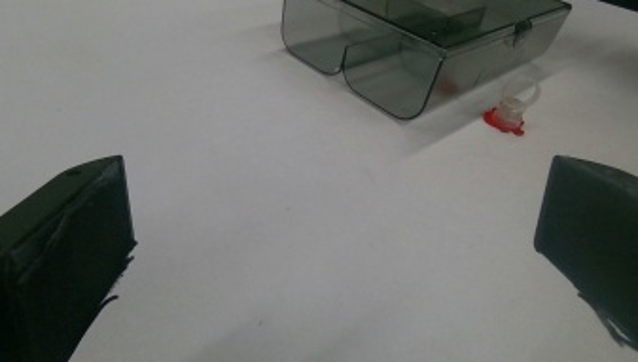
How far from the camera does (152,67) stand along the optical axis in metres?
0.246

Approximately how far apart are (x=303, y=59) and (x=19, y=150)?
0.585ft

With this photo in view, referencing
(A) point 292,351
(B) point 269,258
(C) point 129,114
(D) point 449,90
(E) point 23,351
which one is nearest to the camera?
(E) point 23,351

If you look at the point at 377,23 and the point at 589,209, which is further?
the point at 377,23

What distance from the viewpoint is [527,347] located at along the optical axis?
15.0cm

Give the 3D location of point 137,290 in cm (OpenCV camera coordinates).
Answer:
(-6.2, 3.7, 13.7)

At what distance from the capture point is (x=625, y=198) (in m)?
0.072

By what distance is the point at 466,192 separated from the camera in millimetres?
208

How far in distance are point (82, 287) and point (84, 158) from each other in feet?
0.423

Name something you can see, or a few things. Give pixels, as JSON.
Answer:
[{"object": "box", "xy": [417, 25]}]

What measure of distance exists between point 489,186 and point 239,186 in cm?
12.6

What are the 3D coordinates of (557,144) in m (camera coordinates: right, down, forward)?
(0.143, -0.022, 0.256)

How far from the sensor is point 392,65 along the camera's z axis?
0.231m

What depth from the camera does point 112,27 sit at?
0.912 feet

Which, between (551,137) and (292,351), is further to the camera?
(551,137)

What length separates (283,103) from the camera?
0.790 feet

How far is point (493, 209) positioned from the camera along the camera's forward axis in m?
0.202

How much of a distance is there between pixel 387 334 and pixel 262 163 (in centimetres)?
9.5
